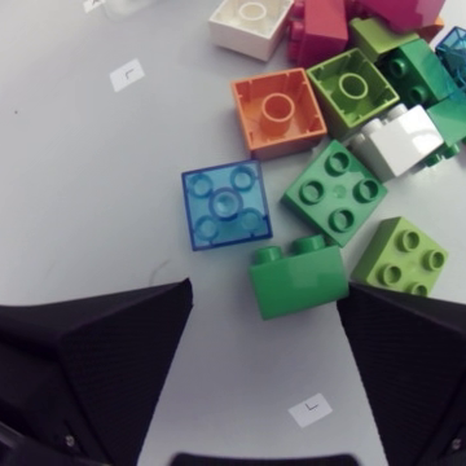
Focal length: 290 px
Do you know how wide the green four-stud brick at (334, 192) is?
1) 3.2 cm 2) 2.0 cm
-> 1)
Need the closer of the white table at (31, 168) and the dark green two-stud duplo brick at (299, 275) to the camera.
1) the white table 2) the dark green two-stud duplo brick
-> 2)
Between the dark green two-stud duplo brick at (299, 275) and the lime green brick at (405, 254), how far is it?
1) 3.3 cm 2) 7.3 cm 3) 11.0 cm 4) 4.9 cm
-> 4)
